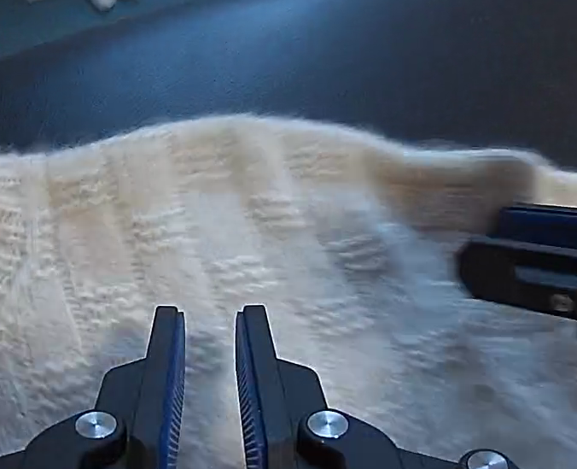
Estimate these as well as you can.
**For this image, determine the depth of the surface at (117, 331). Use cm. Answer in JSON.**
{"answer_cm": 13.8}

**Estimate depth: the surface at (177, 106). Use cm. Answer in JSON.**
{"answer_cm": 19.3}

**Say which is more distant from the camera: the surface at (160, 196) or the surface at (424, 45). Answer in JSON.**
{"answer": "surface at (424, 45)"}

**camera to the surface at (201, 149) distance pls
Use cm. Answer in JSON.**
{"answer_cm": 16.8}

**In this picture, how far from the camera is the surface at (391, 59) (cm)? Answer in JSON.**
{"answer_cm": 23.4}

